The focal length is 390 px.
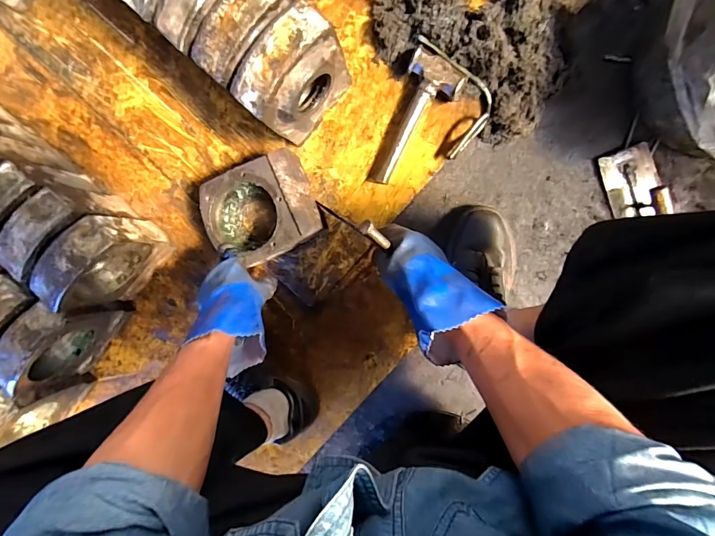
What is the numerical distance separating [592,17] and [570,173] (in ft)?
0.848

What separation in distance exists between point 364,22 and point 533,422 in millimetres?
683

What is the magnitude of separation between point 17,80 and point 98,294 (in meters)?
0.489

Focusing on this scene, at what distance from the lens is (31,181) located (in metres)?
0.625

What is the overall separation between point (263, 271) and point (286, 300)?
7.2 cm

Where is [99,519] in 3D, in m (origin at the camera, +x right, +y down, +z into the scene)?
(-0.175, 0.170, 0.262)

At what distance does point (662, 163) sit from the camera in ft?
2.130

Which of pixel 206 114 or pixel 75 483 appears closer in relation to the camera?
pixel 75 483

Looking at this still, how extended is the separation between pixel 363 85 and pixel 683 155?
554mm

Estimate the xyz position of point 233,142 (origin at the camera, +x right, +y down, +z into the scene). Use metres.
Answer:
(-0.238, -0.241, 0.743)

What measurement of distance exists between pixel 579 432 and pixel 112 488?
1.122 feet

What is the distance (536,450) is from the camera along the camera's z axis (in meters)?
0.302

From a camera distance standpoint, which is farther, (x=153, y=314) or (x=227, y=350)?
(x=153, y=314)

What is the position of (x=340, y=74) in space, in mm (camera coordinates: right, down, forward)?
(-28, -324, 650)

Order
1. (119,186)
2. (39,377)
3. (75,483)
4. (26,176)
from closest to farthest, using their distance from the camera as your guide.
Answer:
(75,483)
(26,176)
(39,377)
(119,186)

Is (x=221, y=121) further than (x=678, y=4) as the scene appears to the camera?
Yes

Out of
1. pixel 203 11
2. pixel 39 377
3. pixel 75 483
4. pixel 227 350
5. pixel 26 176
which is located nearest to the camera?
pixel 75 483

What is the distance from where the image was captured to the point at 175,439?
1.174ft

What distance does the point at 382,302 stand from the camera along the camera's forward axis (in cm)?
72.5

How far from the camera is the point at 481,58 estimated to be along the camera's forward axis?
0.621m

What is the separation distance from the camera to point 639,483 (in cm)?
24.2

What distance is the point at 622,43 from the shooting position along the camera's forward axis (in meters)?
0.661

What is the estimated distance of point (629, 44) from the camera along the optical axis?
2.162ft
